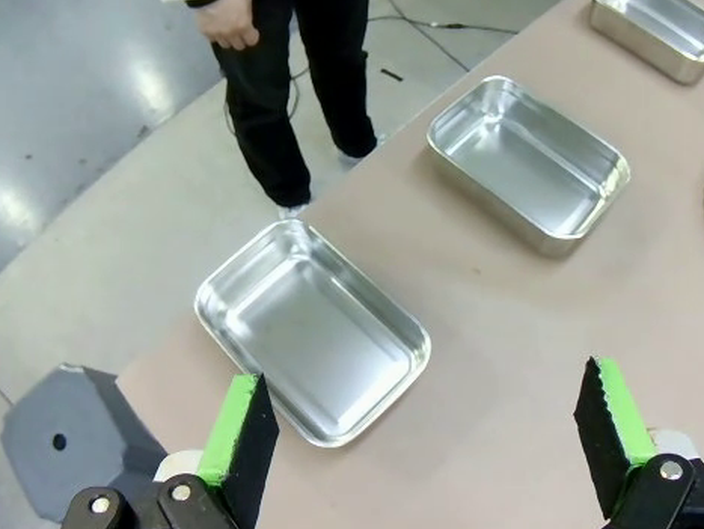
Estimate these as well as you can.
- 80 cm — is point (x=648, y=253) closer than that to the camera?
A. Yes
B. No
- A
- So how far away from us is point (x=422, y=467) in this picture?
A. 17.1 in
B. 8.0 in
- A
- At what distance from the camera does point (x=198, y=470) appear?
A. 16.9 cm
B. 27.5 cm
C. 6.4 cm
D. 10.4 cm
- D
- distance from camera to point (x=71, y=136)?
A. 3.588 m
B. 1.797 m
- B
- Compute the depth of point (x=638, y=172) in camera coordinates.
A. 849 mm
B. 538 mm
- B
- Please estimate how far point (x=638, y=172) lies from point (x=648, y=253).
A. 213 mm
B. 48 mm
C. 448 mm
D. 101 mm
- D
